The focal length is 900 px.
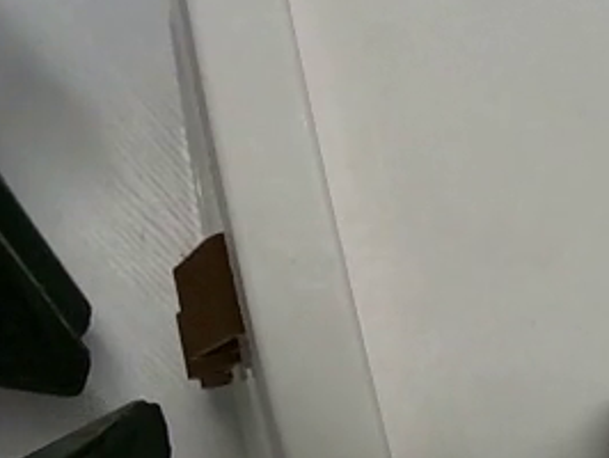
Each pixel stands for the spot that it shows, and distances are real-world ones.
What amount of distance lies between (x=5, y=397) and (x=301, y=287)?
0.265m

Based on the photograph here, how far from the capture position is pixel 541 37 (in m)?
0.159

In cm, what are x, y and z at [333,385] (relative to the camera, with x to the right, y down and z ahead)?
(0.4, 2.3, 12.9)

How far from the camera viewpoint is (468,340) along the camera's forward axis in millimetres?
146

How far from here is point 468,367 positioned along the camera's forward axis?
0.145 meters

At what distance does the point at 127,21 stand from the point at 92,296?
0.387ft

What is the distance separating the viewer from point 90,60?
0.399m

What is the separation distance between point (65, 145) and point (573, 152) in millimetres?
276

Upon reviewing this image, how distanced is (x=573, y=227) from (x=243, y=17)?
0.211ft

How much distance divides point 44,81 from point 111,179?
49 millimetres

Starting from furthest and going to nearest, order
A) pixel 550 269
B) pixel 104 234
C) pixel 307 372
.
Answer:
pixel 104 234
pixel 550 269
pixel 307 372

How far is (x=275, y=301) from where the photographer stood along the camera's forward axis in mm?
132

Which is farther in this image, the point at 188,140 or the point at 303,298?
the point at 188,140

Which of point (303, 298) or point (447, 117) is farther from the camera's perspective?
point (447, 117)

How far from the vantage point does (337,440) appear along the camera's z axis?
0.126 metres

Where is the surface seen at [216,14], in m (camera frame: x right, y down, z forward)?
(-0.013, -0.031, 0.141)

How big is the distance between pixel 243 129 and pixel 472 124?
4.1 centimetres

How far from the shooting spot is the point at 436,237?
0.491 feet

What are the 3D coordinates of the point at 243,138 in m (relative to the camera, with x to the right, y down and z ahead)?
(-0.008, -0.013, 0.137)

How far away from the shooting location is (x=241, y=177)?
0.445 feet

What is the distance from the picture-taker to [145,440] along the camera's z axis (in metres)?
0.145

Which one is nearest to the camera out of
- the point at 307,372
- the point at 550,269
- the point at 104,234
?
the point at 307,372

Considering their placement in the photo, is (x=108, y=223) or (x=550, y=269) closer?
(x=550, y=269)
